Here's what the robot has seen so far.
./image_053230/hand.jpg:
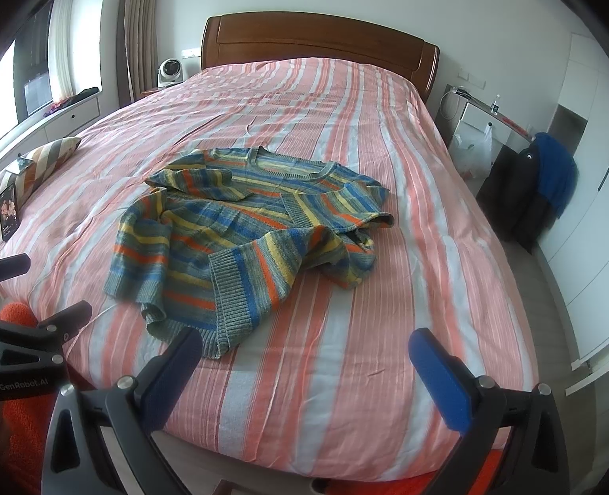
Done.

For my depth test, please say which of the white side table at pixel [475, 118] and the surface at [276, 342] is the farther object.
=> Probably the white side table at pixel [475, 118].
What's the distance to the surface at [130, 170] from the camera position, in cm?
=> The camera is 42.6 centimetres from the surface at [130, 170].
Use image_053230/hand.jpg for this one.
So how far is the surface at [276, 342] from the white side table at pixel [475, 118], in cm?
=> The distance is about 175.1 centimetres.
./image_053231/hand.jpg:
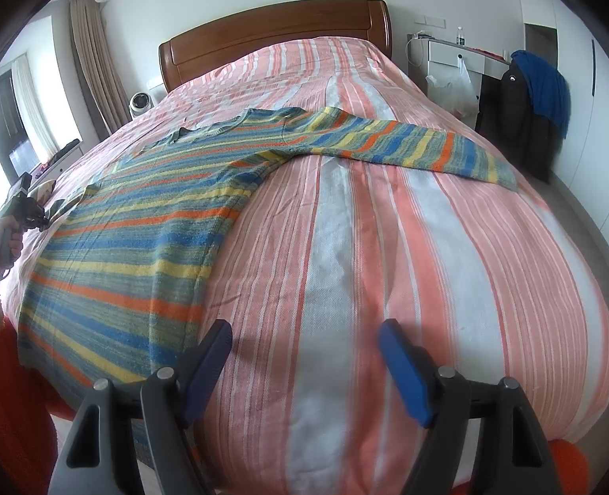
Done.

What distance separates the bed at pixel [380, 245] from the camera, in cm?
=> I'd say 15.3 centimetres.
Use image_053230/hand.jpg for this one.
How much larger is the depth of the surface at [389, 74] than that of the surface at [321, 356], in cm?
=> Roughly 101.6 centimetres.
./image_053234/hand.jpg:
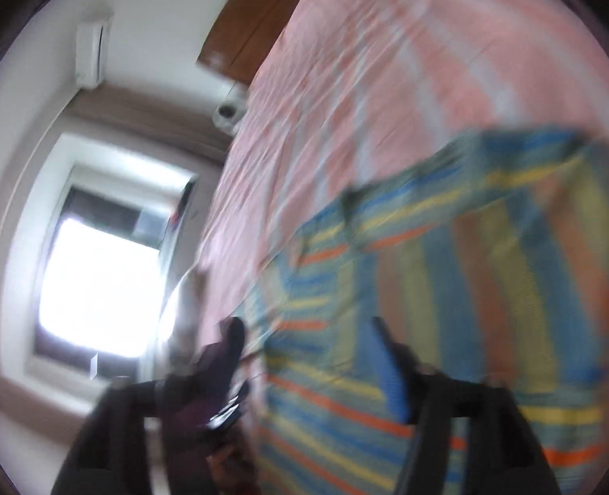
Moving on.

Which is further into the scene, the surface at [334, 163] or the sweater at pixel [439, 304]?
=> I think the surface at [334, 163].
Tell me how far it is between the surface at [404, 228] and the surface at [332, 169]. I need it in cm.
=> The distance is about 17.3 centimetres.
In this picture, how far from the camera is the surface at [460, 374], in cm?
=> The depth is 12.1 centimetres.
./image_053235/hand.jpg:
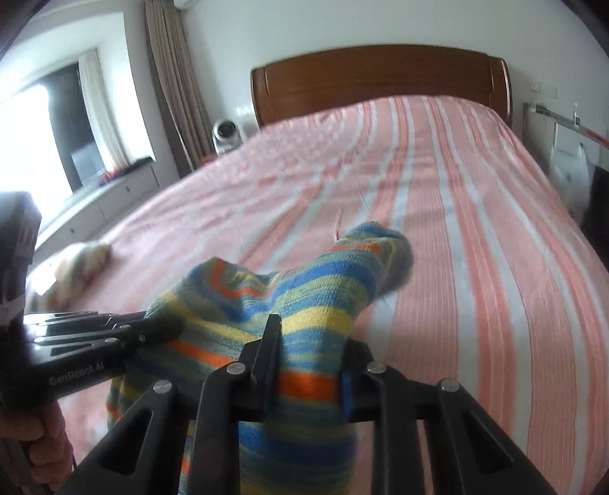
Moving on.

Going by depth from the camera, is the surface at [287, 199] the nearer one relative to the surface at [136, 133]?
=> yep
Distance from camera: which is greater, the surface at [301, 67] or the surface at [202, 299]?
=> That's the surface at [301, 67].
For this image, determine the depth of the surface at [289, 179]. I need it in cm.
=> It's roughly 72.8 centimetres from the lens.
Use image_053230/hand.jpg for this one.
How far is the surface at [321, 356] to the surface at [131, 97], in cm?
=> Estimated: 265.1 centimetres.
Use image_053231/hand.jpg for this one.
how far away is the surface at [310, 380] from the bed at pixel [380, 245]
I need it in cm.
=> I get 9.4 centimetres.
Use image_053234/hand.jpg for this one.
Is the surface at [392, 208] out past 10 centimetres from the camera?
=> yep
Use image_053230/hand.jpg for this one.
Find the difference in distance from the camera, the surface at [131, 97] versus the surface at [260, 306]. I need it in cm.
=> It's 131.4 centimetres deeper.
